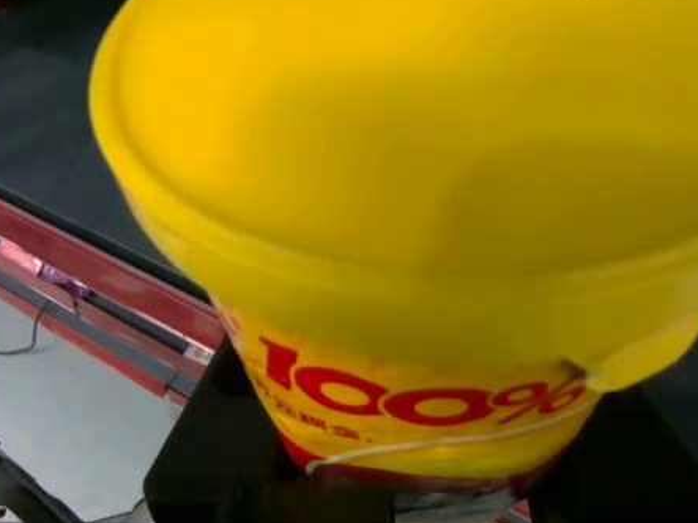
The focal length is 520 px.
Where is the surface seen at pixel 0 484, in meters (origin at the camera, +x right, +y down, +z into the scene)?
(-0.285, 0.183, 0.433)

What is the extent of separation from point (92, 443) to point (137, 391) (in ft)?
0.49

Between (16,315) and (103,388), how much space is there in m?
0.35

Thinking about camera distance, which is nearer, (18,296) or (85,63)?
(85,63)

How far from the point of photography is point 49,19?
0.54 metres

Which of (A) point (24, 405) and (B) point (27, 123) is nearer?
(B) point (27, 123)

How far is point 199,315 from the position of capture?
13.64 inches

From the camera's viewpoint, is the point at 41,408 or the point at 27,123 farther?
the point at 41,408

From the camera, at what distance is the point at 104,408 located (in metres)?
1.25

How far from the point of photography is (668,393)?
10.99 inches

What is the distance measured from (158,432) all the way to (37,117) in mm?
919

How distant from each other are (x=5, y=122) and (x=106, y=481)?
972mm

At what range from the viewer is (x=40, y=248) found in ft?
1.35

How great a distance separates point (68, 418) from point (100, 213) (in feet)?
3.52

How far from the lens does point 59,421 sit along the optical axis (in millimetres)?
1263

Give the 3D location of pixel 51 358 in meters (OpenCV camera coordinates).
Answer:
(-0.754, 0.246, 1.336)

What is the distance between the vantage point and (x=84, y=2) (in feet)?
1.79

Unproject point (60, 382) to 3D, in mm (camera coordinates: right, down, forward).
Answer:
(-713, 299, 1304)

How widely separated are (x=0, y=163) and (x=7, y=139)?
28 millimetres

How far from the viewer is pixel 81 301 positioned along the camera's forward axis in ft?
2.85

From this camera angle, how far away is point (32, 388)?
51.74 inches
